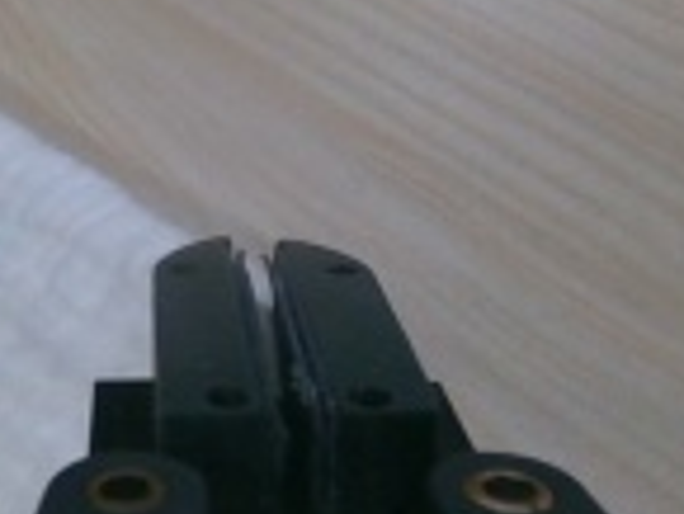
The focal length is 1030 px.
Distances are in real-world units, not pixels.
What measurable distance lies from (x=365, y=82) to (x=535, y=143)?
3.1 centimetres

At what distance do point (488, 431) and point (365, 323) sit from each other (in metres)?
0.058

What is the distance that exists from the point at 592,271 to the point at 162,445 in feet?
0.314

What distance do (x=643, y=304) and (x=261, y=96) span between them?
7.2 centimetres

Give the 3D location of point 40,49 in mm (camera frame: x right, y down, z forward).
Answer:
(-59, -40, 193)

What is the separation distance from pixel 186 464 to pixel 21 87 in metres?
0.130

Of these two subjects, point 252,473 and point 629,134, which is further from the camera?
point 629,134

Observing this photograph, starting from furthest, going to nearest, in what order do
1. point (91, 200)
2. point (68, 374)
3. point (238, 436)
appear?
point (91, 200) > point (68, 374) > point (238, 436)

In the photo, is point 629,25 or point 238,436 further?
point 629,25

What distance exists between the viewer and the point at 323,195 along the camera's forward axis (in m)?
0.168

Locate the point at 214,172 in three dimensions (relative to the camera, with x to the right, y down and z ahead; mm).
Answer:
(-22, -14, 172)

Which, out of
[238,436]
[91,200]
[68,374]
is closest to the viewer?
[238,436]

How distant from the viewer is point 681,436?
14.2cm

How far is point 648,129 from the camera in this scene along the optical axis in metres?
0.173

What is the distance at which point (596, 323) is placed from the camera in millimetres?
153

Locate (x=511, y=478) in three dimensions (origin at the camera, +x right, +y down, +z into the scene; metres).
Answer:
(0.011, 0.015, 0.074)

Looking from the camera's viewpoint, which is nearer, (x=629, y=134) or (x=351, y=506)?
(x=351, y=506)

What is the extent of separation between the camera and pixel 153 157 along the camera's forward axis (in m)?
0.175

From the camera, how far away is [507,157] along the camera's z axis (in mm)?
171

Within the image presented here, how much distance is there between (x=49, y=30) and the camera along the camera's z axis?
0.195 metres

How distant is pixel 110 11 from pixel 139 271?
0.064m

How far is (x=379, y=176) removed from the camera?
0.170 metres

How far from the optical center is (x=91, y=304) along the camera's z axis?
15.7 centimetres
